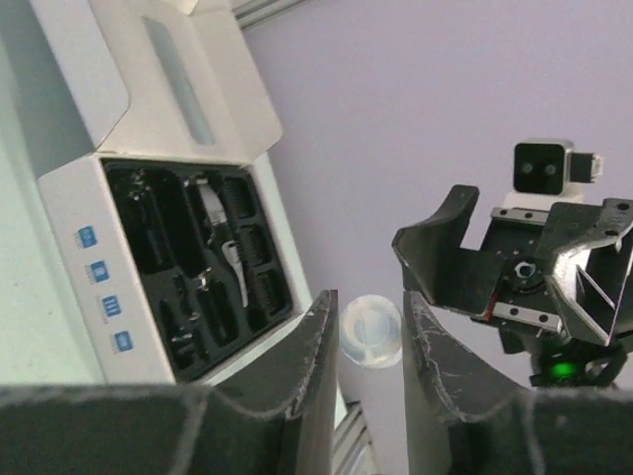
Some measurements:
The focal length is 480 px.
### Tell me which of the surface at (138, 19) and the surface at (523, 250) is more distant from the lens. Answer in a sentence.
The surface at (138, 19) is further.

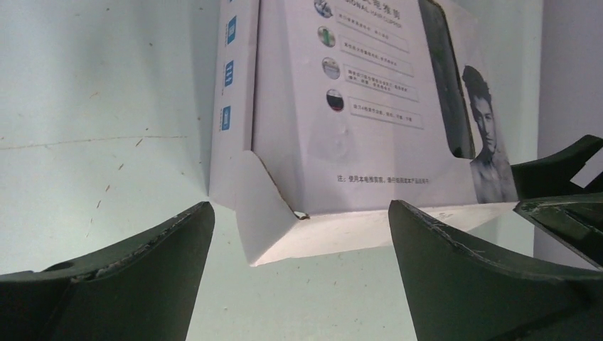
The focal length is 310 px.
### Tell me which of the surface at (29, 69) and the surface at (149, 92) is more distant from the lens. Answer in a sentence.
The surface at (149, 92) is further.

